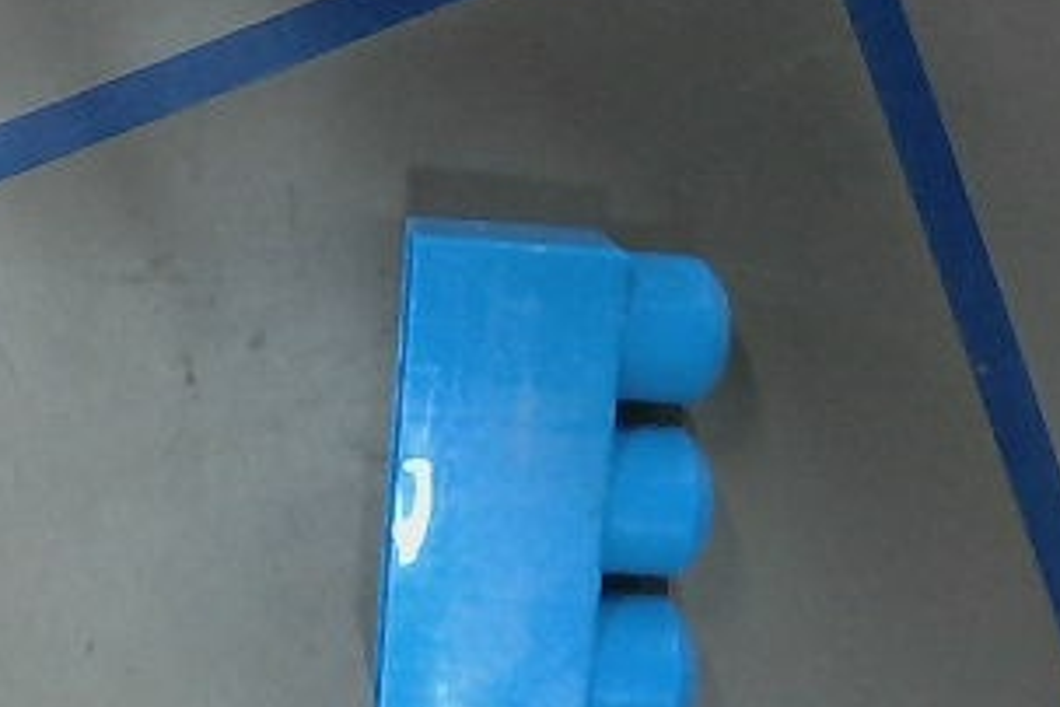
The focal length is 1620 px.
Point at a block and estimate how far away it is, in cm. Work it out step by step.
Position in the image: (519, 652)
Edges: (388, 489), (709, 512)
Apparent size = sqrt((709 - 388)^2 + (512 - 489)^2) = 322 px
Physical size ≈ 5.8 cm
Distance from the camera = focal length * physical size / apparent size = 1620 * 5.8 / 322 = 29.2 cm
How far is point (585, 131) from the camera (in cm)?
30.7
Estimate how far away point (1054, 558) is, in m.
0.32
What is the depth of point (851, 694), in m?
0.32
